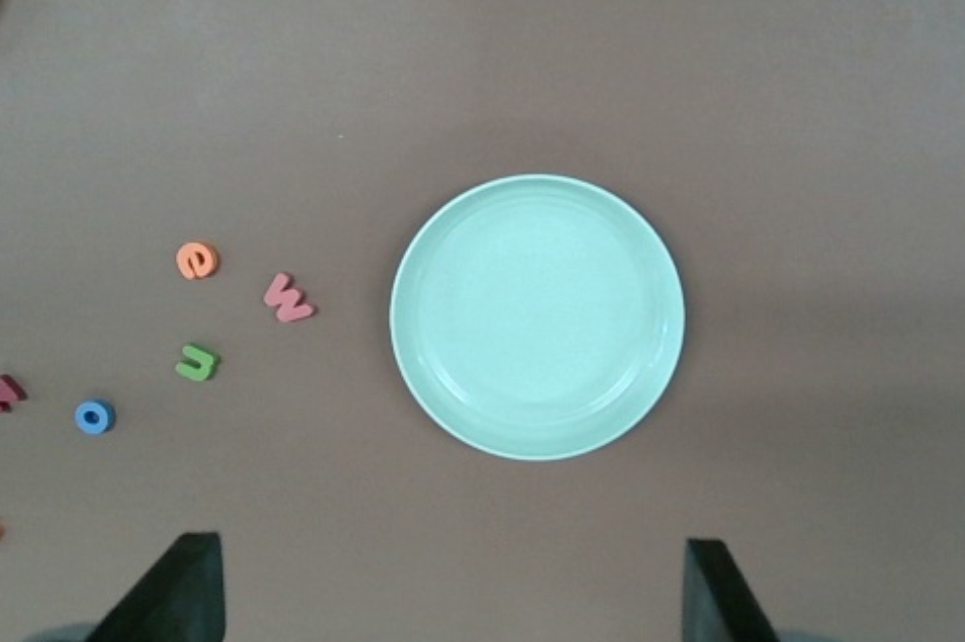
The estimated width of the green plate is 19.8 cm.
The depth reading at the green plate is 54.9 cm.
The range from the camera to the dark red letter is 57.5 cm.
